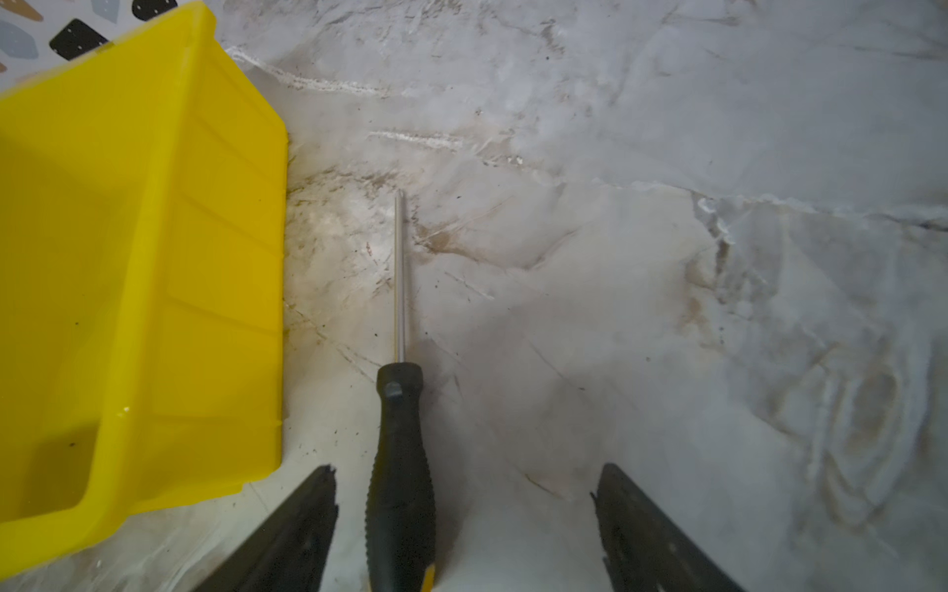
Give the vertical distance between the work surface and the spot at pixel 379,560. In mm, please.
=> 25
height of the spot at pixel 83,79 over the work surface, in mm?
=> 67
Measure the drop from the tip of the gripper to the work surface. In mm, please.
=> 50
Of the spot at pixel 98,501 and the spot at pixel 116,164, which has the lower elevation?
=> spot at pixel 116,164
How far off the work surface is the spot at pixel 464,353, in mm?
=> 0
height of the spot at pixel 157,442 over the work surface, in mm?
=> 61
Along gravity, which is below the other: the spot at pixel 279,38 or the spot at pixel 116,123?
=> spot at pixel 279,38
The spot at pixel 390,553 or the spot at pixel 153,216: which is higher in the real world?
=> spot at pixel 153,216
